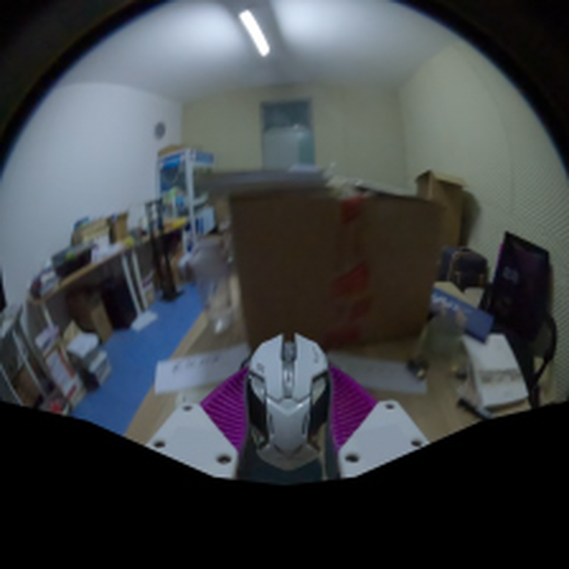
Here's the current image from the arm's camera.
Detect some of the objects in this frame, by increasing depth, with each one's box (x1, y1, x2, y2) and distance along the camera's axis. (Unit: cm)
- cardboard box: [231, 191, 442, 348]; 36.9 cm
- white paper sheet: [328, 351, 427, 394]; 37.5 cm
- white paper sheet: [155, 343, 251, 394]; 40.9 cm
- clear plastic bottle: [188, 236, 234, 333]; 46.4 cm
- cardboard box: [417, 170, 465, 246]; 150.0 cm
- cardboard box: [109, 213, 130, 244]; 179.2 cm
- black metal stand: [145, 198, 180, 302]; 215.8 cm

